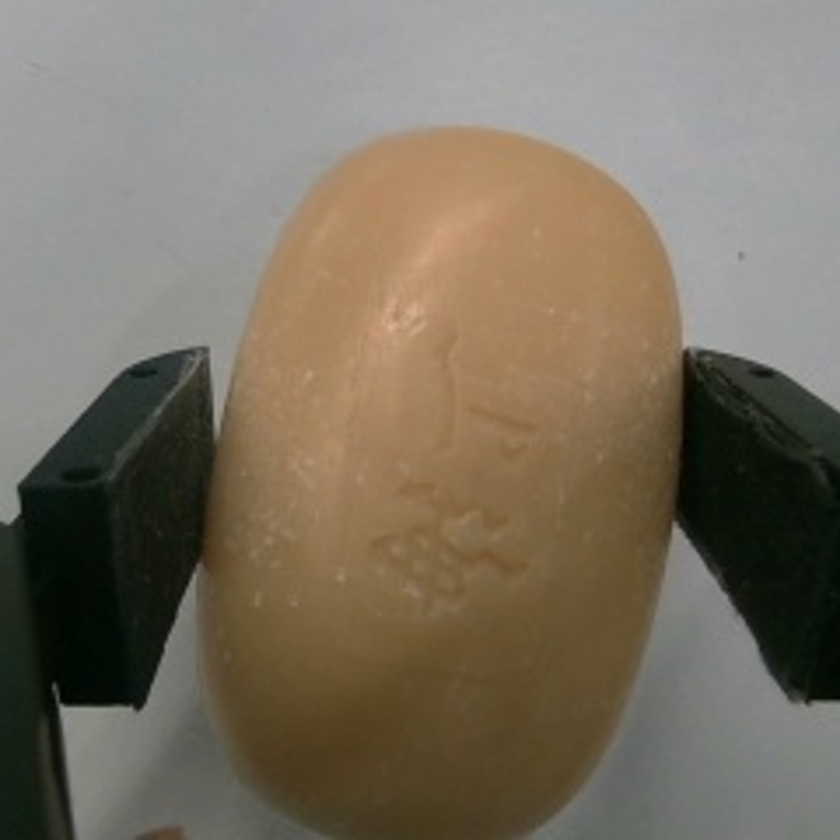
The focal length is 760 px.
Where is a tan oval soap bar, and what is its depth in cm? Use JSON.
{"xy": [449, 456], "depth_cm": 8.1}
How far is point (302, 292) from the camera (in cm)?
8.7
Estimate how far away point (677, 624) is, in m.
0.130
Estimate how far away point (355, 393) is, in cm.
8.2
